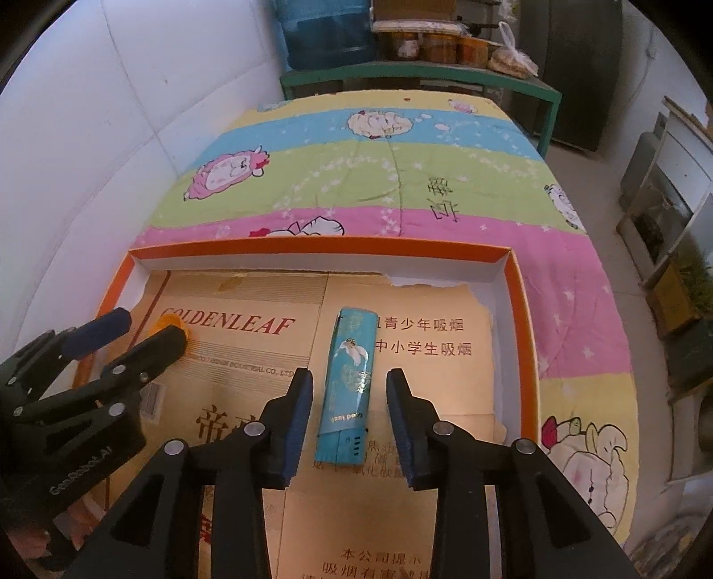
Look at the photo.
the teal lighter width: 2 cm
